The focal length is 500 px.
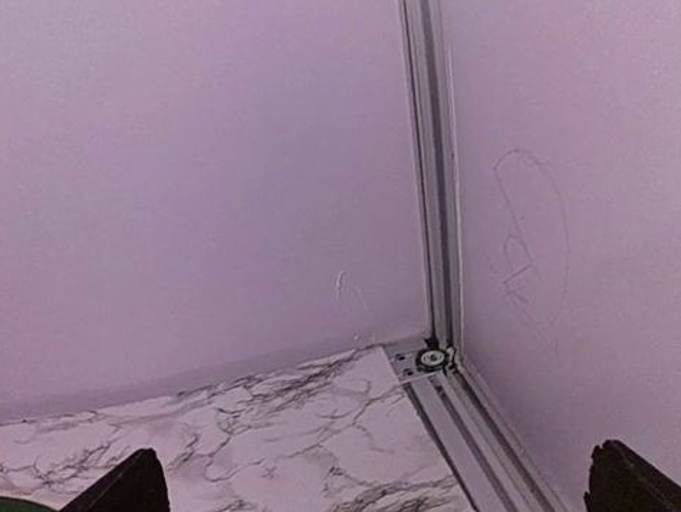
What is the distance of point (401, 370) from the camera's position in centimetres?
54.0

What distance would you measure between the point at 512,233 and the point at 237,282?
0.916 feet

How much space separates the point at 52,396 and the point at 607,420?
57.6cm

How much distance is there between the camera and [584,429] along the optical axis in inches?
12.94

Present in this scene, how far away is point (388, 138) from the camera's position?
0.48m

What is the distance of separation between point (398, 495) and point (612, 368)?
0.20 m

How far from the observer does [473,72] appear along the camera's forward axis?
1.241 feet

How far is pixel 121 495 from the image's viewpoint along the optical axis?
79 millimetres

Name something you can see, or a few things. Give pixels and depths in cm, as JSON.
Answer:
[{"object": "table", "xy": [300, 469], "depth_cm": 41.7}]

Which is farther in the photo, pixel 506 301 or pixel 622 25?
pixel 506 301

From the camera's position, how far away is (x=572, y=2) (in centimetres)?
23.1

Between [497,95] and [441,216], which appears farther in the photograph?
[441,216]

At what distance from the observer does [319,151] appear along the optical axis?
47.0 centimetres

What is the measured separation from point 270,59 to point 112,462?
424mm

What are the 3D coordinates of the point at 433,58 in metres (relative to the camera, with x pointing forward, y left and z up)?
(0.424, -0.084, 0.181)

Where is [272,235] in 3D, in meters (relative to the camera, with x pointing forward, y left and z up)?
(0.496, 0.069, 0.021)

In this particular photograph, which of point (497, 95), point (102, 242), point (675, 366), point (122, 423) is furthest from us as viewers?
point (122, 423)

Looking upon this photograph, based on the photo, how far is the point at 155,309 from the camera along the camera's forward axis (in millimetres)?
499
